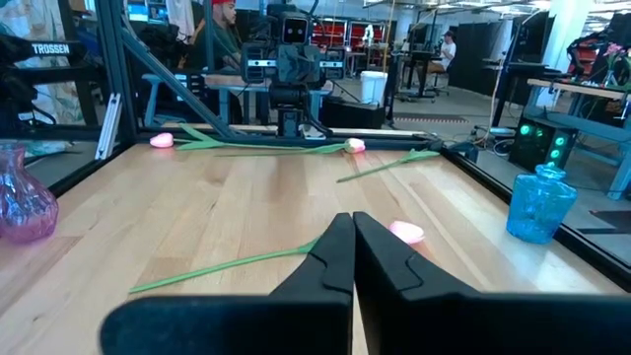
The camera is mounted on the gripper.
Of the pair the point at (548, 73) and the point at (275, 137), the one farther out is the point at (548, 73).
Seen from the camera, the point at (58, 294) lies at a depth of 0.308 m.
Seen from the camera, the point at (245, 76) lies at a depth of 0.537 m.
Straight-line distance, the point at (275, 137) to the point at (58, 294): 0.532 m.
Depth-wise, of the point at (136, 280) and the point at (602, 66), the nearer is the point at (136, 280).
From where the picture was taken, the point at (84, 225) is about 0.418 m away.
